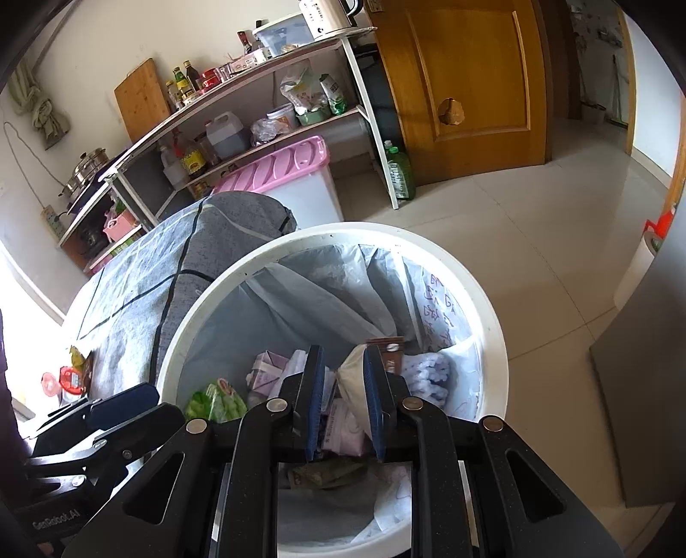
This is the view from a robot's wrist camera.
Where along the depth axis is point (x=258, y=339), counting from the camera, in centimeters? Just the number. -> 24.8
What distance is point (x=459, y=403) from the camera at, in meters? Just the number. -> 0.150
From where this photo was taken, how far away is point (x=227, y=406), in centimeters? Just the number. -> 15.8
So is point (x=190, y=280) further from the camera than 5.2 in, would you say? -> yes
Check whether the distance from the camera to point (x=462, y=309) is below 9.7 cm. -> no
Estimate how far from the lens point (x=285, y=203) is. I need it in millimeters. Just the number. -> 896
